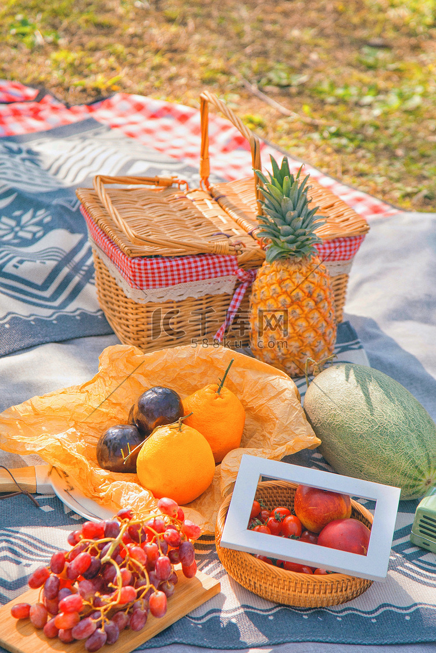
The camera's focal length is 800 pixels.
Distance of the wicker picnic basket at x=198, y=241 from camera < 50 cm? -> No
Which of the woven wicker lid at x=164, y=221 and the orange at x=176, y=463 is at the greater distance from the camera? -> The woven wicker lid
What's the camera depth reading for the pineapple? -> About 100.9 cm
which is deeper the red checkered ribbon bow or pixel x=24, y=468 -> The red checkered ribbon bow
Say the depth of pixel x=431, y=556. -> About 85.0 cm
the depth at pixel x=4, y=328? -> About 113.2 cm
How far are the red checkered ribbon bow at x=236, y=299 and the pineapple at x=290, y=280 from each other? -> About 10.8 cm
